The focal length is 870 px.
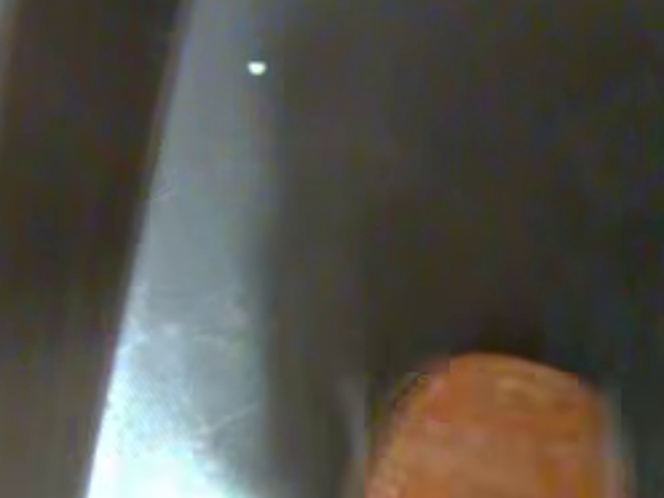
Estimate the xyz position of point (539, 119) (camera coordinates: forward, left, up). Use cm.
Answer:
(9.0, -2.2, 1.3)

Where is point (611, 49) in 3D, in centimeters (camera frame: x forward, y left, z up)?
(8.8, -2.9, 2.0)

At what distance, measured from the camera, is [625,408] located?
9.5cm

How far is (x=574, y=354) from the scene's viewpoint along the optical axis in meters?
0.095

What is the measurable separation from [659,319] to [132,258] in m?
0.058

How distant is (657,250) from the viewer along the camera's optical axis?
9.1cm

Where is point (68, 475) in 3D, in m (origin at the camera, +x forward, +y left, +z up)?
(0.105, 0.030, -0.027)

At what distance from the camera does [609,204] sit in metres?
0.091

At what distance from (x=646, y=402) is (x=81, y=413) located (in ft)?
0.212

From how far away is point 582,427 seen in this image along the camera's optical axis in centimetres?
8.5

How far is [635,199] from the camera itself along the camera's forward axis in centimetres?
9.1

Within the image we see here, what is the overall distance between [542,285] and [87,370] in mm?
52

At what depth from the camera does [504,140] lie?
91 millimetres

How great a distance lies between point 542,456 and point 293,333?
0.031 meters

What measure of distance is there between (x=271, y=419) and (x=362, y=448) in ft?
0.036

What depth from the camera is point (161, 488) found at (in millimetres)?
104

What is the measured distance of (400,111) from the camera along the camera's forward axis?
92 mm
